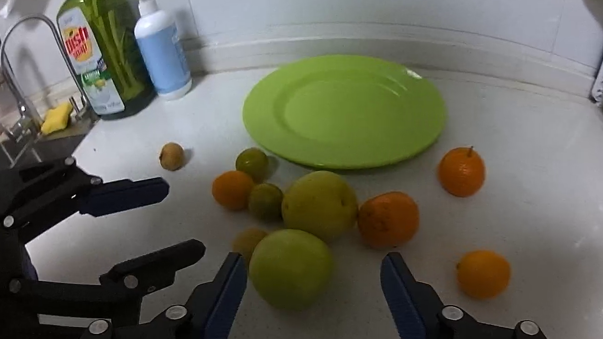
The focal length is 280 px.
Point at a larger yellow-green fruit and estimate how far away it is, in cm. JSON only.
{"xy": [320, 205], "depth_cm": 17.5}
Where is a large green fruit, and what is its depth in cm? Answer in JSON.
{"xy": [292, 268], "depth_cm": 14.5}
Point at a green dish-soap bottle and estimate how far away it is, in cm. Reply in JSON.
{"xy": [101, 50], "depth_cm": 27.2}
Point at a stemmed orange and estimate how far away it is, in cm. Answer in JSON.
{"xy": [461, 172], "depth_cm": 20.2}
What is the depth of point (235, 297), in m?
0.101
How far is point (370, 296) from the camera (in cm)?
17.4
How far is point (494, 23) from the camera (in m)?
0.312
